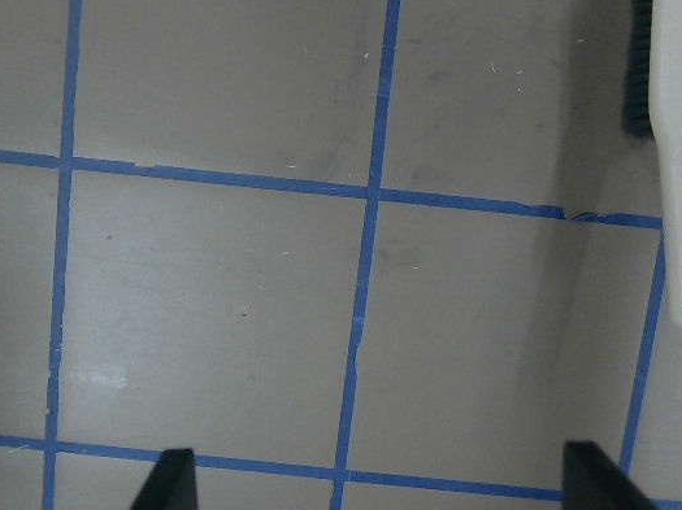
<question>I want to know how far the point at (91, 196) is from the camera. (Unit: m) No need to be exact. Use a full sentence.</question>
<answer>From the viewpoint of this photo, the point at (91, 196) is 0.48 m away.</answer>
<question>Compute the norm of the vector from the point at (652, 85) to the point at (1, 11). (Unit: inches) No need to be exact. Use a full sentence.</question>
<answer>The distance separating the point at (652, 85) and the point at (1, 11) is roughly 19 in.</answer>
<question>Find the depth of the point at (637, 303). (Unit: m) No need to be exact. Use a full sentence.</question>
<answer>Along the camera's viewing axis, the point at (637, 303) is 0.50 m out.</answer>
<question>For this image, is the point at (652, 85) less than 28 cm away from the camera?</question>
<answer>No.</answer>
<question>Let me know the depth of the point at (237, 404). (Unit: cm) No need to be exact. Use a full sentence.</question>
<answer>Looking through the camera, the point at (237, 404) is about 50 cm away.</answer>
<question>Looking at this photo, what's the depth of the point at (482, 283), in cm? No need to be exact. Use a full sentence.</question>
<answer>The z-distance from the camera to the point at (482, 283) is 49 cm.</answer>
